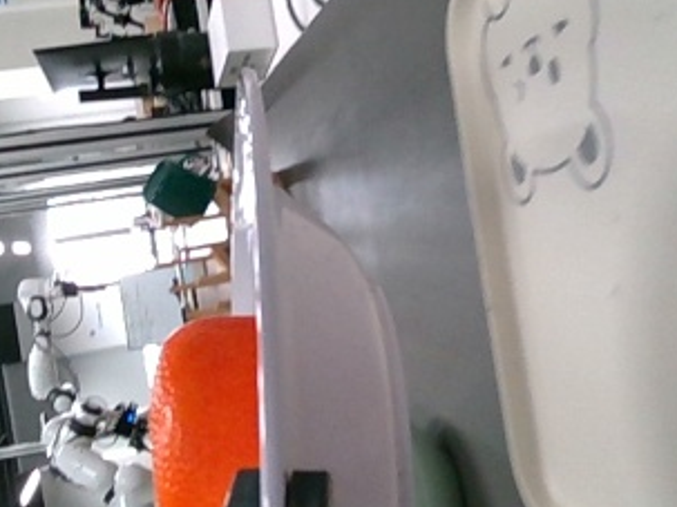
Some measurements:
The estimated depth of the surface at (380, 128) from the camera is 631 millimetres.
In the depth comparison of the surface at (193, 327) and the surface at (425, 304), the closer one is the surface at (193, 327).
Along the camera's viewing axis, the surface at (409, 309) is 627 millimetres out.
